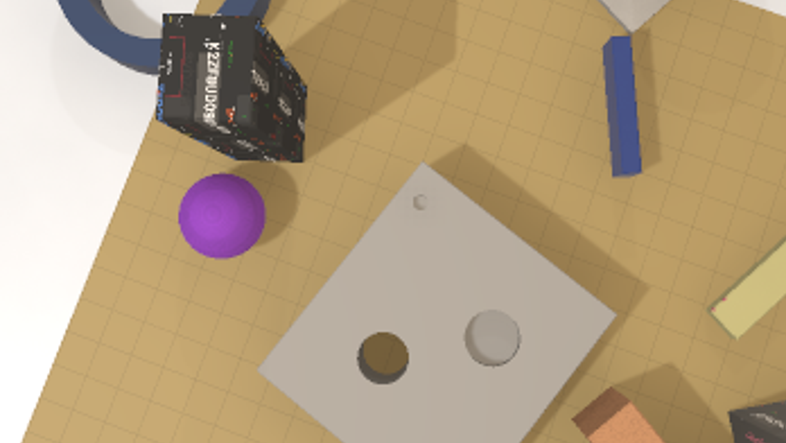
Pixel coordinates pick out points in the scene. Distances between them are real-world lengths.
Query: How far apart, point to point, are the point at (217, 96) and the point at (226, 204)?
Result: 0.10 m
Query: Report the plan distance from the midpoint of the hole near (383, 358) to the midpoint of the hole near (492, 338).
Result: 0.05 m
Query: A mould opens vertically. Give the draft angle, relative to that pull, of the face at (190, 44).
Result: 90°
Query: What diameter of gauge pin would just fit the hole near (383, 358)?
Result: 0.02 m
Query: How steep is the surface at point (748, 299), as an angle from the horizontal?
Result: 1°
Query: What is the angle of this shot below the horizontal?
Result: 87°
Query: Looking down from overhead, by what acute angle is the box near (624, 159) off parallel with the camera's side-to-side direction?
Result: 87°
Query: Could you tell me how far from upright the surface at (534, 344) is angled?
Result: 90°
